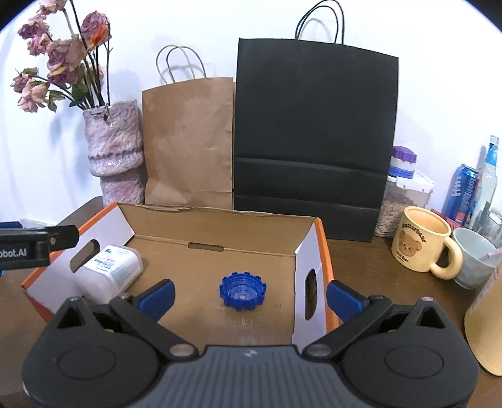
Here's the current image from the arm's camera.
[request] Which way should the yellow bear mug seen at (422, 234) slide to get closer to the centre of the photo, left or right?
[reply] left
[request] To shift the view from the yellow bear mug seen at (422, 234) toward the blue ridged cap seen at (241, 291), should the camera pan left or right?
[reply] left
